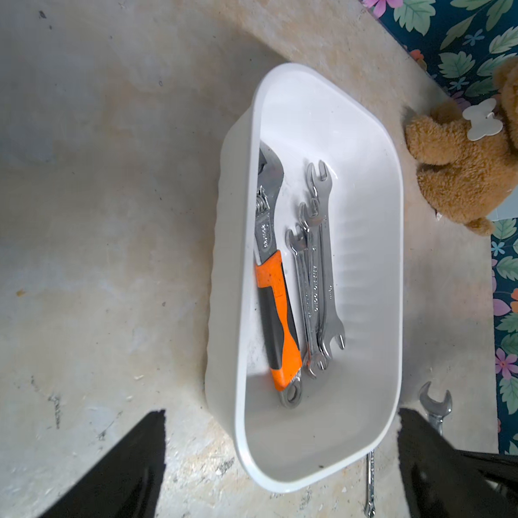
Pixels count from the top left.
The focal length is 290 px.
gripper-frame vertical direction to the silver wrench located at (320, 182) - up
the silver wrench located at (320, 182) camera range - 269 millimetres
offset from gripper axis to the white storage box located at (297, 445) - right 4 millimetres, down 112 millimetres
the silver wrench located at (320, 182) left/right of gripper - right
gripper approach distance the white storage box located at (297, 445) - 63 millimetres
